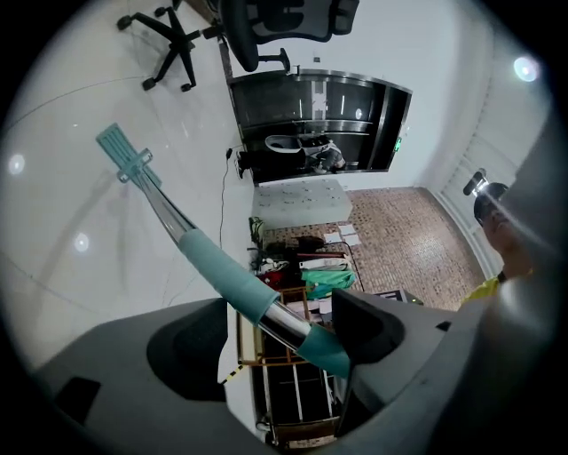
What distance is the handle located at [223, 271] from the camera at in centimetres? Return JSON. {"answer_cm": 10.8}
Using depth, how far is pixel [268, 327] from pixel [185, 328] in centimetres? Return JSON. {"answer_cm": 5.9}
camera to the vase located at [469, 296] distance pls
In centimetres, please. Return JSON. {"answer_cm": null}
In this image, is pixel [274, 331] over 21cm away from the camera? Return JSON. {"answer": false}
